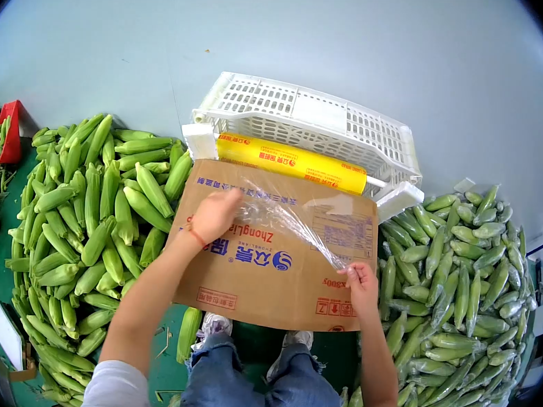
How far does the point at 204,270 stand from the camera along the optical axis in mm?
394

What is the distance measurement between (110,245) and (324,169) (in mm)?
658

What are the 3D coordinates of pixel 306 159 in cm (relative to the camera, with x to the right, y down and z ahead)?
(9.1, -11.5, 54.2)

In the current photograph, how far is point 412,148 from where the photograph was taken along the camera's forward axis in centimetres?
43.0

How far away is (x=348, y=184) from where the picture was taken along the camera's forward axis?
0.545m

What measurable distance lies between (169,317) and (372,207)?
0.711 meters

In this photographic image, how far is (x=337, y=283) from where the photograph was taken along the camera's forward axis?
42.7 cm

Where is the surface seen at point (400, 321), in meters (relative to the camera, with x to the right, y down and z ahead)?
(0.445, 0.398, 0.543)

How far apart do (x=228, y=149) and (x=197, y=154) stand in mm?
87

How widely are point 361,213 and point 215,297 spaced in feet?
1.312

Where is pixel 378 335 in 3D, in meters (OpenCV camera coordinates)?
(0.211, 0.255, 0.317)

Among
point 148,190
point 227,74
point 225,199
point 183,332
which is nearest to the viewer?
point 225,199

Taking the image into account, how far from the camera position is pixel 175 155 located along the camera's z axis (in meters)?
0.702

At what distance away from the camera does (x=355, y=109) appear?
461 millimetres

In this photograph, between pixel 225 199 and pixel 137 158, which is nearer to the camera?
pixel 225 199

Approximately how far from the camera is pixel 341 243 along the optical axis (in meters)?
0.470

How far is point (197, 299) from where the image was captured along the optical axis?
36.4cm

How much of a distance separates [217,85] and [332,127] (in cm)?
28.1

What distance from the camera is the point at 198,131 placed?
41.3 cm

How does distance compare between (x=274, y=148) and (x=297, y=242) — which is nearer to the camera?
(x=297, y=242)

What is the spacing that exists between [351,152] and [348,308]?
420 mm

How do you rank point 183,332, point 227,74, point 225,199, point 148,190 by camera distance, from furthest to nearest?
point 148,190 > point 183,332 > point 227,74 > point 225,199
